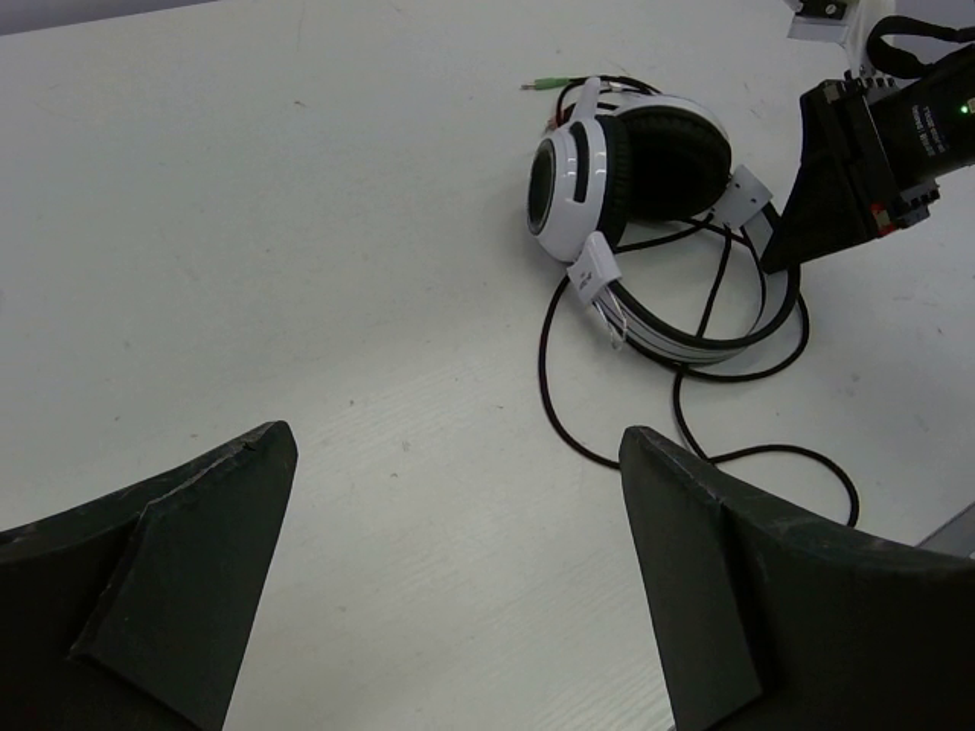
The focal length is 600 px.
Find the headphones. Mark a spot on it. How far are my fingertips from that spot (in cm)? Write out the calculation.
Where the fingertips would meet: at (454, 438), depth ~ 14.9 cm
Headphones: at (648, 159), depth ~ 41.2 cm
Ahead = object depth - fingertip depth = 41.2 - 14.9 = 26.3 cm
Right of the fingertips ~ 12.5 cm
Down from the fingertips ~ -16.4 cm
Straight-line distance = sqrt(ahead**2 + right**2 + down**2) = sqrt(26.3**2 + 12.5**2 + (-16.4)**2) = 33.4 cm
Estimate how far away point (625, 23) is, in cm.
63.0
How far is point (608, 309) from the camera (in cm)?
39.8
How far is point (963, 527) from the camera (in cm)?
38.7
